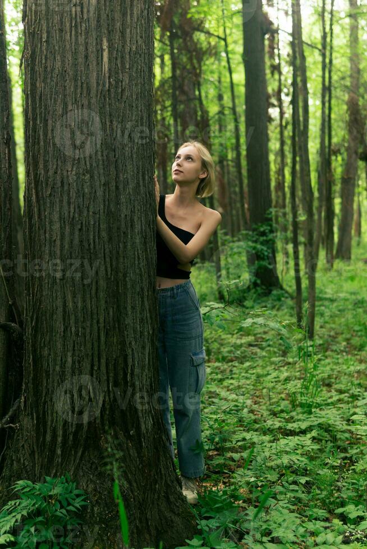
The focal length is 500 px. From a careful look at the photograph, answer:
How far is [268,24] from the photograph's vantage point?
1067 cm

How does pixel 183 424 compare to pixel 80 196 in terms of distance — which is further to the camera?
pixel 183 424

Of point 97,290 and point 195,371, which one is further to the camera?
point 195,371

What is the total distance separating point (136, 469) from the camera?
2525mm

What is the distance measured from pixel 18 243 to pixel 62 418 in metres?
7.48

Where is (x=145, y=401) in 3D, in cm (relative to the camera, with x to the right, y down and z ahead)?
(-20, 67, 261)

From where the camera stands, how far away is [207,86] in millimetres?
13930

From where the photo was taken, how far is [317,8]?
1275 cm

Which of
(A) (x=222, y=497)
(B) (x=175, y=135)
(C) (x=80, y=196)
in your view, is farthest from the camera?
(B) (x=175, y=135)

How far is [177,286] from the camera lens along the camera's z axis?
3035 mm

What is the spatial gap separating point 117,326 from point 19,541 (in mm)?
1052

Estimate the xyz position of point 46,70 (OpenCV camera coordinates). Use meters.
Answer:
(-0.66, -0.98, 2.40)

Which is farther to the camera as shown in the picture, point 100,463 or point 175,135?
point 175,135

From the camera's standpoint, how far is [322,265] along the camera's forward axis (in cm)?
1684

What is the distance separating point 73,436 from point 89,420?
111 millimetres

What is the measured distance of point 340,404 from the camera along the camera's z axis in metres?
4.64

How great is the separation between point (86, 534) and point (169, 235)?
5.13ft

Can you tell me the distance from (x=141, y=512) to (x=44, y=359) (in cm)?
90

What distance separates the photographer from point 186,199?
3.22 m

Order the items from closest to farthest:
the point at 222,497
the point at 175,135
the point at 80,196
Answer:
1. the point at 80,196
2. the point at 222,497
3. the point at 175,135

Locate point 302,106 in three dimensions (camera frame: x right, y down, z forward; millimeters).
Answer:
(1659, -2338, 6953)

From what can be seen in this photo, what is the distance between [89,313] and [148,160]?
0.86m

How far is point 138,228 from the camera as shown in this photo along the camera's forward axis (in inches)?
102
